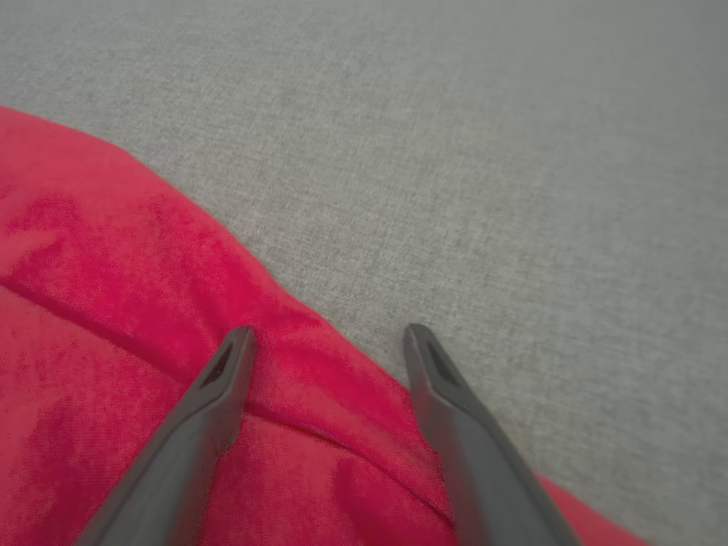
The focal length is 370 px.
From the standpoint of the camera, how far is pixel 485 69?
145 millimetres

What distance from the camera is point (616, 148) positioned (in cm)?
12.4

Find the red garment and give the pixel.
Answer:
(29,318)

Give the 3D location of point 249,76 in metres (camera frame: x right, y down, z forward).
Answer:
(-0.048, -0.082, 0.156)

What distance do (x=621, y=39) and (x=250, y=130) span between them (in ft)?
0.467

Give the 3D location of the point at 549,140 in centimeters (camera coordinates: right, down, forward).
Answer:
(5.8, -4.1, 12.6)

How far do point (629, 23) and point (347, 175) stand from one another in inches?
5.14

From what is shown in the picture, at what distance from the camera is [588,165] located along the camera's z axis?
0.121 metres

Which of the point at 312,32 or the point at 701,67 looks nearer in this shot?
the point at 701,67

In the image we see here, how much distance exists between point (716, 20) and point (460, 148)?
127 mm

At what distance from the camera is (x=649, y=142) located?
124 millimetres

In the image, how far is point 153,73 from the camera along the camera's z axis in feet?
0.542

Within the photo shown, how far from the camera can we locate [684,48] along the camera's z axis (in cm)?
14.7

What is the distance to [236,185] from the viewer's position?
12.9 centimetres

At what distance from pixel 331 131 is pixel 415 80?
0.038 m

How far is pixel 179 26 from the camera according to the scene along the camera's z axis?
18.5 centimetres

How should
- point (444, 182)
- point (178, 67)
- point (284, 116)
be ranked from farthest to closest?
point (178, 67) → point (284, 116) → point (444, 182)

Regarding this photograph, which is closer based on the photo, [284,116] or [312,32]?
[284,116]
